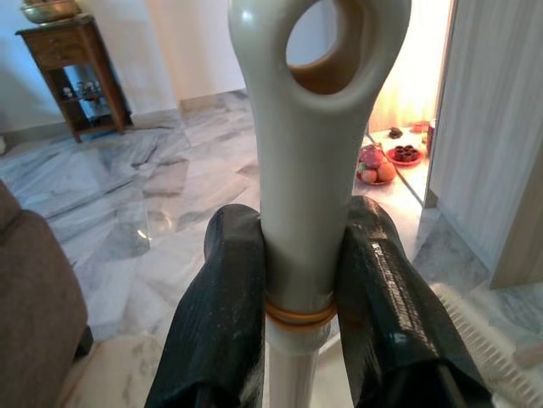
Q: Quick one: depth of pixel (324, 230), in cm?
A: 7.6 cm
Q: hey which is further back, pixel (116, 381) or pixel (337, 144)
A: pixel (116, 381)
Q: For the log: distance between pixel (337, 144) and pixel (116, 381), in cm?
A: 103.9 cm
Q: From the camera's point of view, is pixel (422, 283) more than 4 cm away? Yes or no?
A: yes
Q: Depth check: which is nearer the camera, pixel (272, 255) or pixel (415, 160)?
A: pixel (272, 255)
Q: please estimate depth for pixel (39, 226)
Measure in cm.
A: 82.0 cm
Q: Report the point-to-point distance between pixel (272, 255) and pixel (422, 283). Measure in cm.
A: 3.3 cm
